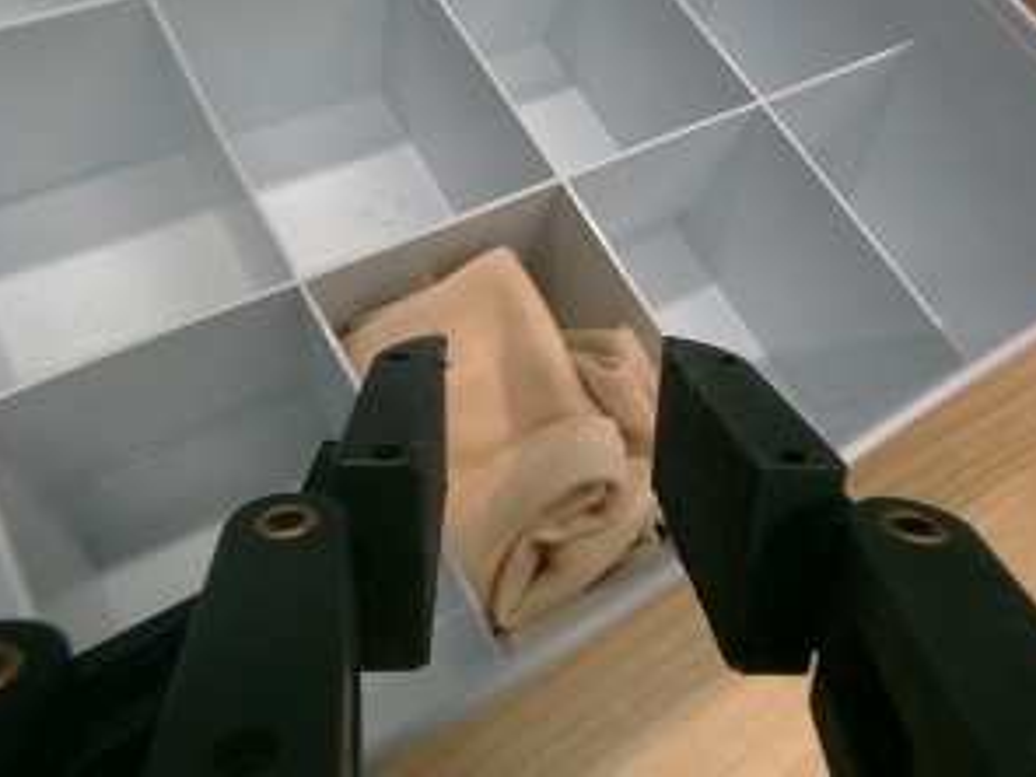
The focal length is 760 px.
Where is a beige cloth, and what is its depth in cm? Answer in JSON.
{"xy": [554, 509], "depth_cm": 14.0}
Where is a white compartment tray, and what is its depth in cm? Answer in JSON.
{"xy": [117, 155], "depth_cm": 19.9}
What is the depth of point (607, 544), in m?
0.140
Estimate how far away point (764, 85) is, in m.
0.254
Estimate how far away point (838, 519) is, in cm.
7.1
